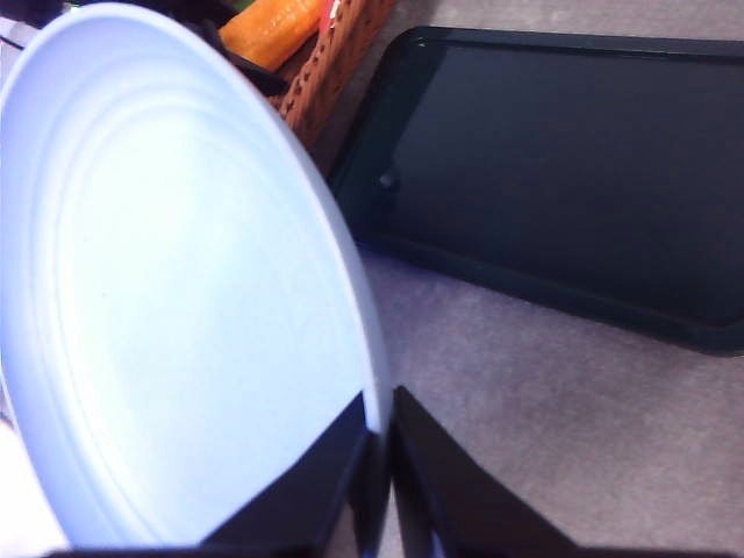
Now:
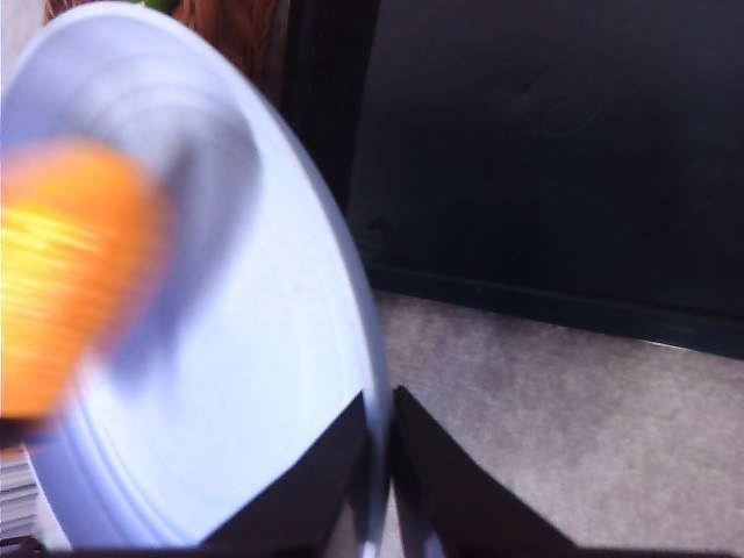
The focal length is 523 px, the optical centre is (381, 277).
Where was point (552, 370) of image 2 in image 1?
[516, 327]
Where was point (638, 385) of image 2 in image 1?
[570, 342]
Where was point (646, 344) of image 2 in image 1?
[580, 318]
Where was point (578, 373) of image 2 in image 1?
[532, 331]
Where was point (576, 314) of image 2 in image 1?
[542, 292]
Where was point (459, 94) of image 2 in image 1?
[496, 145]
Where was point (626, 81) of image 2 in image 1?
[602, 166]
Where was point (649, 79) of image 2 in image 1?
[616, 168]
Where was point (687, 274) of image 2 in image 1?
[614, 279]
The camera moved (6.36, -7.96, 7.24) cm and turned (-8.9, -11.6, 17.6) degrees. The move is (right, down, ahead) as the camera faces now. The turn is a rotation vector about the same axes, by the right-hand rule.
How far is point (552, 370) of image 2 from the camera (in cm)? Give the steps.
Same point in image 1: (516, 327)
Lens distortion: small
Without the rotation = (516, 327) rotated by (8.9, 11.6, -17.6) degrees = (633, 183)
Shift in y = 183 - 370 = -187 px
Pixels from centre = 183 - 277 = -94 px
Depth = (focal length · move down - pixels from centre · move ahead) / shift = (523 · (-7.96) - (-94) · 7.24) / (-187) = (-4163.08 - (-680.56)) / (-187) = -3482.52 / (-187) = 18.6 cm
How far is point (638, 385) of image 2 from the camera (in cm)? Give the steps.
Same point in image 1: (570, 342)
Lens distortion: small
Without the rotation = (570, 342) rotated by (8.9, 11.6, -17.6) degrees = (699, 180)
Shift in y = 180 - 385 = -205 px
Pixels from centre = 180 - 277 = -97 px
Depth = (focal length · move down - pixels from centre · move ahead) / shift = (523 · (-7.96) - (-97) · 7.24) / (-205) = (-4163.08 - (-702.28)) / (-205) = -3460.8 / (-205) = 16.9 cm
